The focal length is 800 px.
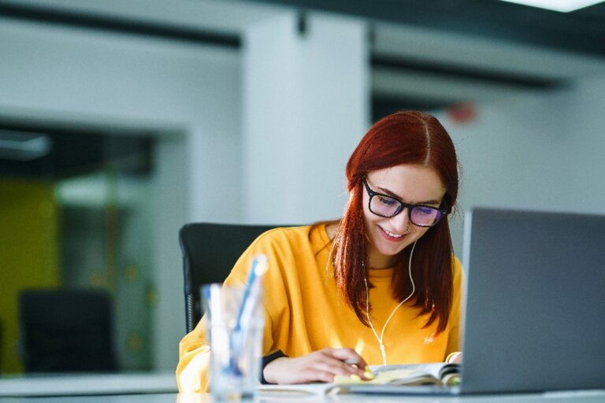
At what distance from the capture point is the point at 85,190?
21.5 feet

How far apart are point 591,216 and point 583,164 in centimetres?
557

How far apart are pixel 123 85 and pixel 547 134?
3561mm

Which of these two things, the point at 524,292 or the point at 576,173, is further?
the point at 576,173

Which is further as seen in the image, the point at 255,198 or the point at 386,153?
the point at 255,198

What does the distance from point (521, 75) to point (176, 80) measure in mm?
2852

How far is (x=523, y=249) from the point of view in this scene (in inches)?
45.8

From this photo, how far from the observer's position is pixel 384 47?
575 centimetres

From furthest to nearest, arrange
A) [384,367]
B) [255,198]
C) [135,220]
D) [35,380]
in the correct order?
[135,220], [255,198], [35,380], [384,367]

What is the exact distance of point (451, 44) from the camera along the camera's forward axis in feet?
18.8

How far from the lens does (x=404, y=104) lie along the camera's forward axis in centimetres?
717

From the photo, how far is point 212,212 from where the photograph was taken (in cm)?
557

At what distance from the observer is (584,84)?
6520mm

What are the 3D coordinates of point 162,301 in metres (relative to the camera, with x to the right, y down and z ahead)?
(-1.03, 0.74, 5.92)

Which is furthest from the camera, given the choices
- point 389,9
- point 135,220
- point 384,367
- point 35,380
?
point 135,220

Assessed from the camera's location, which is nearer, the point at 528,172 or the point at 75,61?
the point at 75,61

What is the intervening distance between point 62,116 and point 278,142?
1477mm

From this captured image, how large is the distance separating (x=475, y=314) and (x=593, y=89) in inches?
228

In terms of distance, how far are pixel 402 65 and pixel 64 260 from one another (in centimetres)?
309

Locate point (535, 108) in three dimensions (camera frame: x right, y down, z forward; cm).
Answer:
(200, -80, 693)

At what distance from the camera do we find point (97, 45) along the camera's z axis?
528 centimetres

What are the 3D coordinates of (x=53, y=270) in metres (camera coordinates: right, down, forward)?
(-1.99, 0.55, 6.45)

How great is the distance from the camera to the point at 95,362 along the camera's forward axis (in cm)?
397
